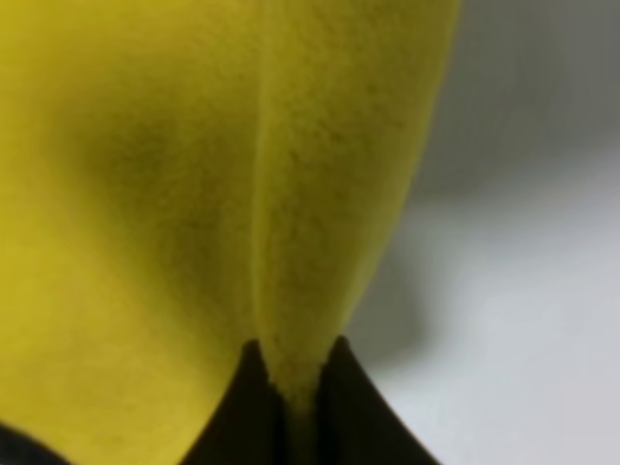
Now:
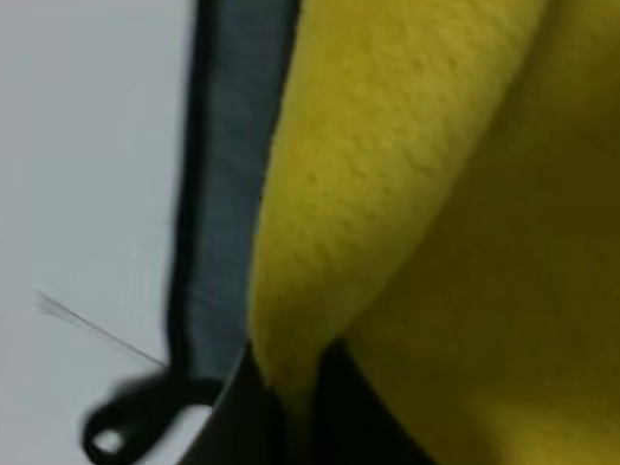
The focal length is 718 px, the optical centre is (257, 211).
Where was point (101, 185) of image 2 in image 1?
out of view
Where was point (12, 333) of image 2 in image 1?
out of view
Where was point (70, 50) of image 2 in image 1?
out of view
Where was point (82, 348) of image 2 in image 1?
out of view
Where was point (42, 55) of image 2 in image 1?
out of view
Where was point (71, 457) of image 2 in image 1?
out of view
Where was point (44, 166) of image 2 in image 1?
out of view
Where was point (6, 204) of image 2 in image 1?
out of view
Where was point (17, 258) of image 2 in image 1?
out of view
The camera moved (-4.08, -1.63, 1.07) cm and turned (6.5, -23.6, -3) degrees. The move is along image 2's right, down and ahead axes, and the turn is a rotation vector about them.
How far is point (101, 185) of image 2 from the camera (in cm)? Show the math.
Same point in image 1: out of view, so can't triangulate
Estimated depth ≈ 22.9 cm
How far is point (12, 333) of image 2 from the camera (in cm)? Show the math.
Same point in image 1: out of view, so can't triangulate
Estimated depth ≈ 25.3 cm
